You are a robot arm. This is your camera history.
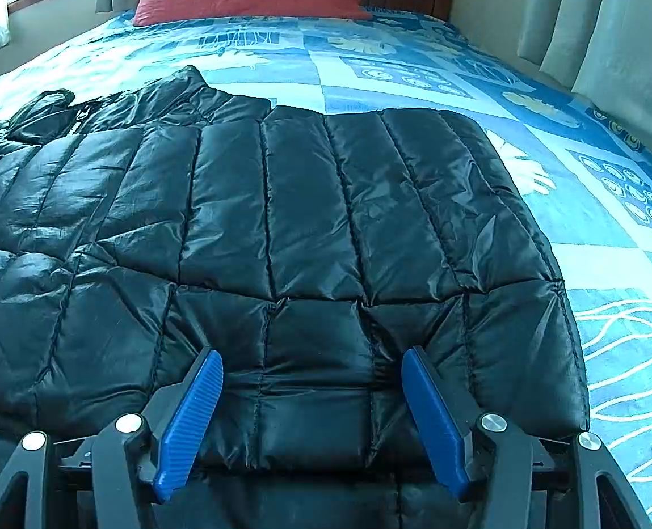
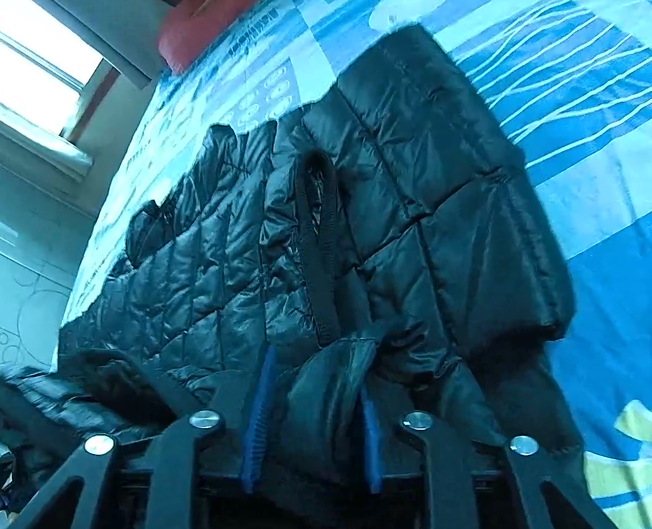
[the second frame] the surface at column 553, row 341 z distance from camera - 112 millimeters
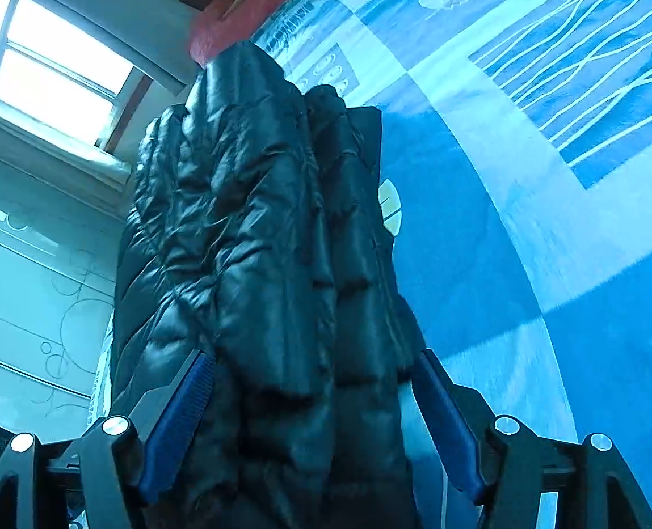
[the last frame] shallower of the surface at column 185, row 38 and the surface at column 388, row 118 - The surface at column 388, row 118
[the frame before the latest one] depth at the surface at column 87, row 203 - 2156 millimeters
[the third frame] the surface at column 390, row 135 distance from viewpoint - 229 millimeters
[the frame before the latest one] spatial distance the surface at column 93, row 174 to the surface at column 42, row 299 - 922 millimeters
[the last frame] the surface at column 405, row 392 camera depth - 140 millimeters
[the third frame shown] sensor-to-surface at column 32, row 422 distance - 1279 millimeters
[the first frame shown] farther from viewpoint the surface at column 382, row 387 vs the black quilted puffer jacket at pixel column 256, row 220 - The black quilted puffer jacket at pixel column 256, row 220
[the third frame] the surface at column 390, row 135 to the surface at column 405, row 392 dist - 170 millimeters
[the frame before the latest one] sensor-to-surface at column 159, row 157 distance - 637 millimeters
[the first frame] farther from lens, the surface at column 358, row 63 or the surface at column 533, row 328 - The surface at column 358, row 63
